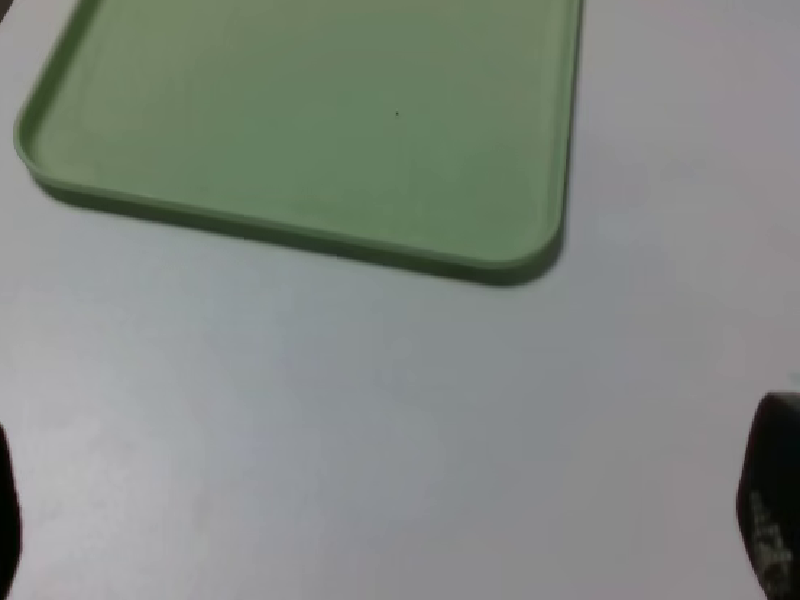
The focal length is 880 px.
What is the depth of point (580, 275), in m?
0.407
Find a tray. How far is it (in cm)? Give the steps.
Location: (326, 78)
Edge pixels: (53, 51), (572, 96)
Span in pixels = √((572 − 53)² + (96 − 51)²) = 521 px
Real span ≈ 27.1 cm
Depth = focal length × real span ÷ span in pixels = 880 × 27.1 ÷ 521 = 45.8 cm
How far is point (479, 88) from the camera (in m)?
0.463
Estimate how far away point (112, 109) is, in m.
0.448
